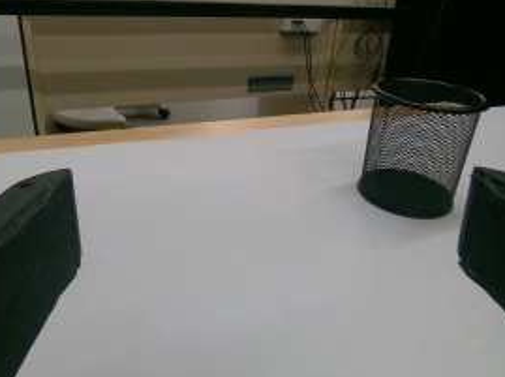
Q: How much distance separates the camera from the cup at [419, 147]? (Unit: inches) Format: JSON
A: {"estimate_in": 12.4}
